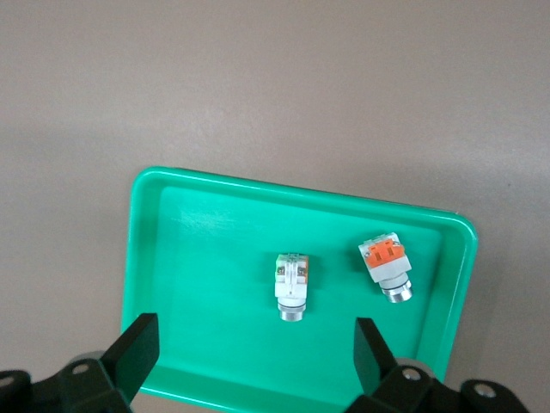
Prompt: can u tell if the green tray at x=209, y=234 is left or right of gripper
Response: Left, as far as I can tell.

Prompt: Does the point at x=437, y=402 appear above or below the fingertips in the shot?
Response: The point at x=437, y=402 appears below the fingertips in the shot.

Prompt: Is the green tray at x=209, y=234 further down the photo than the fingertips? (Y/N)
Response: N.

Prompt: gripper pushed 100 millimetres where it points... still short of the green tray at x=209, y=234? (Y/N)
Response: Y

